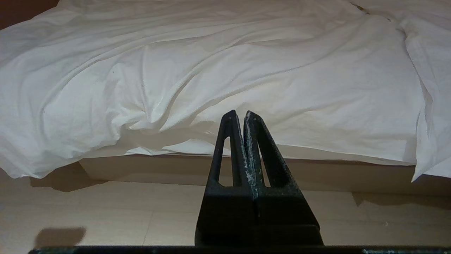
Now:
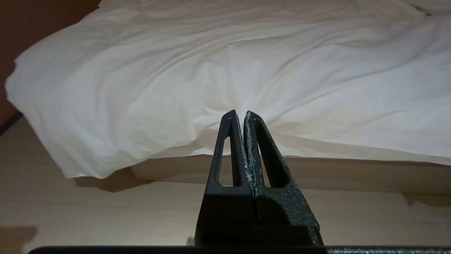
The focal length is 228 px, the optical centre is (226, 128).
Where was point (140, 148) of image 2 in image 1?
[67, 148]
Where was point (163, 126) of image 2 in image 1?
[83, 126]
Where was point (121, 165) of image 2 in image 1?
[52, 165]
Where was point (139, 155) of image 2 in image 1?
[68, 154]
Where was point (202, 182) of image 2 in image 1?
[156, 182]
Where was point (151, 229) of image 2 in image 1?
[97, 229]
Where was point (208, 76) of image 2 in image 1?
[120, 76]
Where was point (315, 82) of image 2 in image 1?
[226, 81]
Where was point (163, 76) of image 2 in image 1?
[78, 77]
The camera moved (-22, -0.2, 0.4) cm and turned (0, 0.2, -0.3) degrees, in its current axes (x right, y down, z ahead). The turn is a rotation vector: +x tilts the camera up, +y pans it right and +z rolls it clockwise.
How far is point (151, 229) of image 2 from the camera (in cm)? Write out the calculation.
Same point in image 1: (97, 229)
Lens distortion: small
Corrected for the turn = (97, 229) rotated by (0, -0.2, 0.3) degrees = (95, 229)
Disparity in x = 95 − 151 = -56 px
Pixels from centre = 95 − 226 = -131 px
Depth = (focal length × move right − pixels from centre × move ahead) / disparity = (228 × (-22) − (-131) × 0.4) / (-56) = (-5016 − (-52.4)) / (-56) = -4963.6 / (-56) = 88.6 cm
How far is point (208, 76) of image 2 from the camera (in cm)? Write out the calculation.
Same point in image 1: (120, 76)
Lens distortion: small
Corrected for the turn = (120, 76) rotated by (0, -0.2, 0.3) degrees = (119, 75)
Disparity in x = 119 − 208 = -89 px
Pixels from centre = 119 − 226 = -107 px
Depth = (focal length × move right − pixels from centre × move ahead) / disparity = (228 × (-22) − (-107) × 0.4) / (-89) = (-5016 − (-42.8)) / (-89) = -4973.2 / (-89) = 55.9 cm
